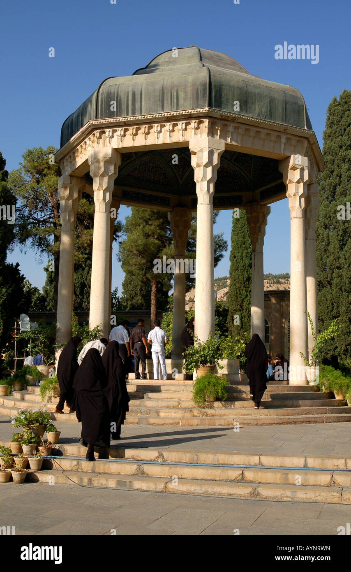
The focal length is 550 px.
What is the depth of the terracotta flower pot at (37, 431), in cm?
795.7
